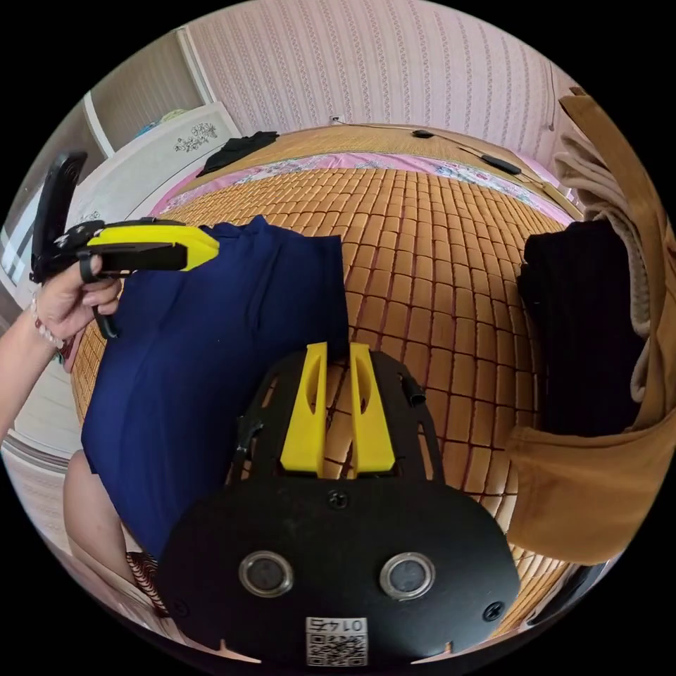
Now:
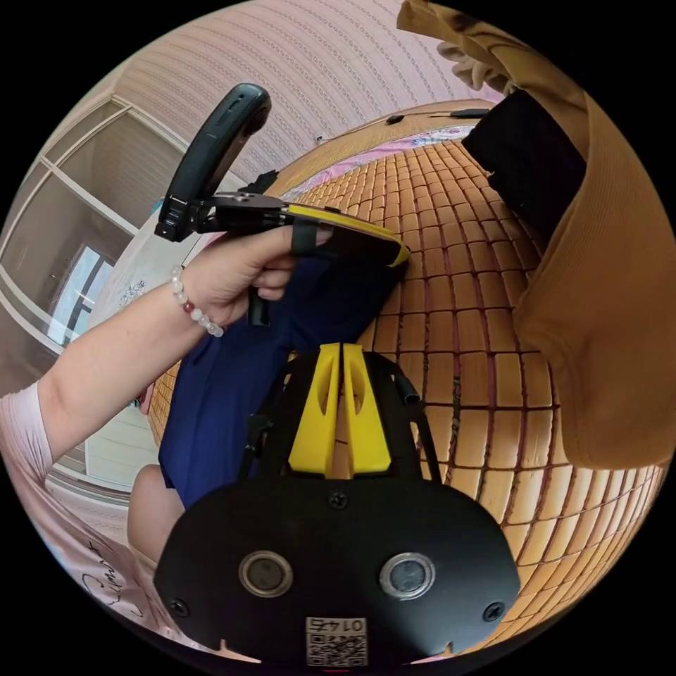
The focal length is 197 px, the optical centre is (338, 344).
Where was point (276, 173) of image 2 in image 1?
[276, 135]
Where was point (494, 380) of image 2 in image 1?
[466, 465]
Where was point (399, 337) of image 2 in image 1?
hidden
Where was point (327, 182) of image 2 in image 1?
[333, 169]
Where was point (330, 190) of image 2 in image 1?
[336, 181]
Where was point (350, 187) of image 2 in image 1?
[360, 188]
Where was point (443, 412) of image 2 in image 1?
hidden
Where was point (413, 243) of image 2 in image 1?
[424, 296]
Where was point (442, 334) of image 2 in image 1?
[433, 414]
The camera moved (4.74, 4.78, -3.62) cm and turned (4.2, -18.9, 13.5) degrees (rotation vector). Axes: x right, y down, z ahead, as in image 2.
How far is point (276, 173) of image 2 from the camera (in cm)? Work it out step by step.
Same point in image 1: (276, 135)
Lens distortion: too large to triangulate
Depth by eye ≈ 102.3 cm
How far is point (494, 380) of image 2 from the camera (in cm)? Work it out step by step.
Same point in image 1: (466, 465)
Lens distortion: too large to triangulate
Depth by eye ≈ 10.7 cm
